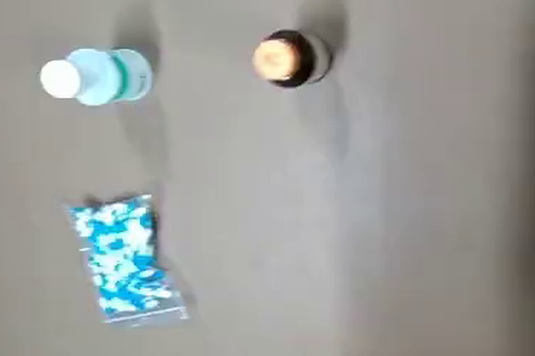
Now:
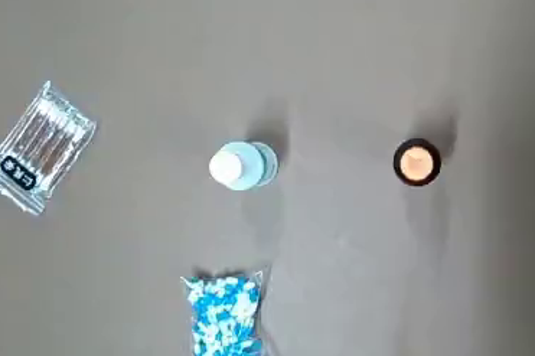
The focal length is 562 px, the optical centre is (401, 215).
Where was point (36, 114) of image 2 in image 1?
out of view
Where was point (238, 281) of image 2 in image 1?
[127, 207]
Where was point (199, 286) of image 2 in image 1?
[86, 214]
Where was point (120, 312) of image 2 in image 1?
[15, 245]
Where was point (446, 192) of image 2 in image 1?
[342, 91]
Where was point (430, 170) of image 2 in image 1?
[293, 67]
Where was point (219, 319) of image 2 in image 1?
[113, 248]
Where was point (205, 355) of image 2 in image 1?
[106, 286]
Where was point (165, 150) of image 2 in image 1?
[27, 65]
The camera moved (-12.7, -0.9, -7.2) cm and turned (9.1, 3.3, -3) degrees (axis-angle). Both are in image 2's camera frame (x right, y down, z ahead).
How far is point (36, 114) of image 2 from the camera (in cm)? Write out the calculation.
In image 1: out of view, so can't triangulate
Estimated depth ≈ 59.6 cm
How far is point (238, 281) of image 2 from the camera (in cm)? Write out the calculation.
In image 1: (127, 207)
Lens distortion: small
Without the rotation = (127, 207) rotated by (-9.1, -3.3, 3) degrees = (82, 282)
Disparity in x = 82 − 238 = -156 px
Pixels from centre = 82 − 401 = -319 px
Depth = (focal length × move right − pixels from centre × move ahead) ÷ disparity = (562 × (-12.7) − (-319) × (-7.2)) ÷ (-156) = (-7137.4 − 2296.8) ÷ (-156) = -9434.2 ÷ (-156) = 60.5 cm
